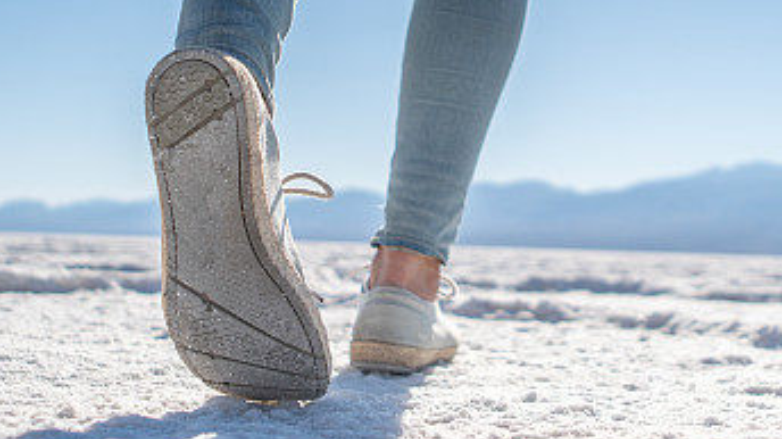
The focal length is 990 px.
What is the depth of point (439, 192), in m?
0.97
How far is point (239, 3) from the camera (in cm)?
77.5
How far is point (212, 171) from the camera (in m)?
0.68
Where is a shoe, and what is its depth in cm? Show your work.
Pixel: (230, 233)
Endpoints: (189, 51), (267, 396)
Span in the image = √((267 - 189)² + (396 - 51)²) = 354 px
True span ≈ 25.0 cm
Depth = focal length × true span / span in the image = 990 × 25.0 / 354 = 69.9 cm
